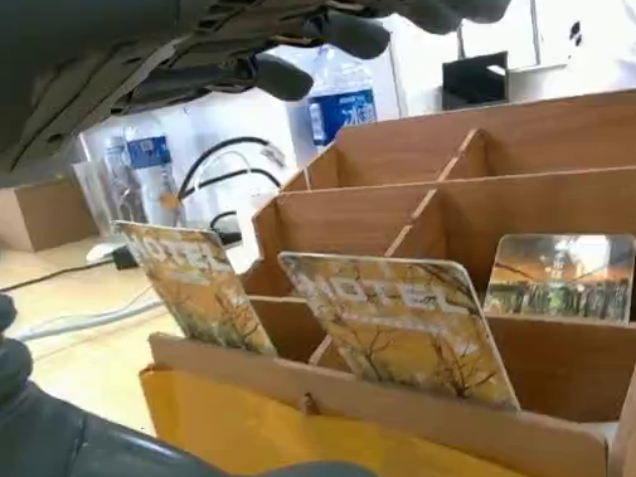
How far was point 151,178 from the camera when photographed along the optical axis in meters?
0.753

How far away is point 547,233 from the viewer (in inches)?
7.38

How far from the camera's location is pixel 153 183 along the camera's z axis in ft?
2.471

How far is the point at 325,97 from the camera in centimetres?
46.9

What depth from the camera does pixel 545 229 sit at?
0.187 meters

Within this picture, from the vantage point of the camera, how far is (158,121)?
751 mm

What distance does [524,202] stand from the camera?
7.42 inches

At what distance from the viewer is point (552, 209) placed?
18.4cm
